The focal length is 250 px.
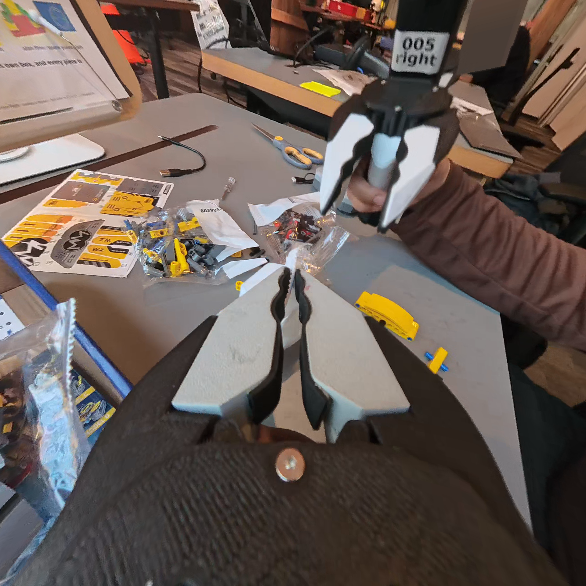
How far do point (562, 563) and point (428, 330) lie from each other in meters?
0.246

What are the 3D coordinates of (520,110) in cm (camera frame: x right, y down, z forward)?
(203.5, -162.8, 219.9)

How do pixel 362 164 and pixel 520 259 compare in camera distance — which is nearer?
pixel 362 164

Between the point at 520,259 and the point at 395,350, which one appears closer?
the point at 395,350

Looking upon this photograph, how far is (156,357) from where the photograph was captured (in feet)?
0.672

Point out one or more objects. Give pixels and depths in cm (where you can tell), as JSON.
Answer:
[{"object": "grey table", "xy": [428, 285], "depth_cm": 33.2}, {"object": "sticker sheet", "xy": [79, 222], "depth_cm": 28.2}, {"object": "cable", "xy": [182, 171]}]

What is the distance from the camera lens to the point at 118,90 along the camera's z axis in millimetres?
332

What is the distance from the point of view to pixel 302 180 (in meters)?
0.433

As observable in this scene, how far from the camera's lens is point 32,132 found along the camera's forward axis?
0.255 meters

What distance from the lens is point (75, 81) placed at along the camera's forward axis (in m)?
0.293

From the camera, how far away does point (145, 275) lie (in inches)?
9.97

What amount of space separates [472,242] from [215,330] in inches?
13.30

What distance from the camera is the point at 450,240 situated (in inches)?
12.24

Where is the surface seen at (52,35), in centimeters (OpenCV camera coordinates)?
(-27.1, -29.0, 27.7)

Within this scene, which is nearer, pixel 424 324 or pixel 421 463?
pixel 421 463

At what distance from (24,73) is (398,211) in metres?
0.401

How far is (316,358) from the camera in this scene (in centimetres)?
7.8

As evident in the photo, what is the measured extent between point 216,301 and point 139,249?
0.326ft
